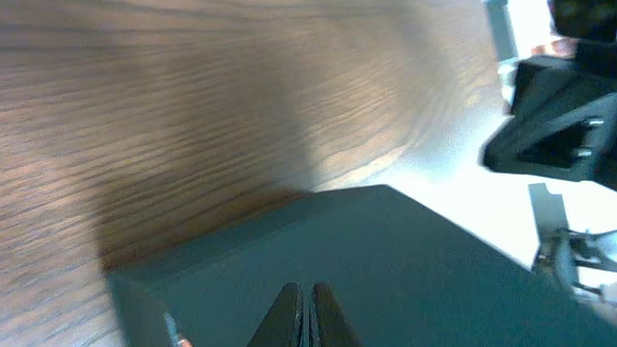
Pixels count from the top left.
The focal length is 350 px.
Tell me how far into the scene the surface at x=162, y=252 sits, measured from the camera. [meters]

Roughly 0.238 m

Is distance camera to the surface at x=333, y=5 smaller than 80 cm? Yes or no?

Yes

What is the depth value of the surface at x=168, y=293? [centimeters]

Roughly 15.7 cm

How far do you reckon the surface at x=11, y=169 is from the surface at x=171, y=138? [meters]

Roughly 0.094 m

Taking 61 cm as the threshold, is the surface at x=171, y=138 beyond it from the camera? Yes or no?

No

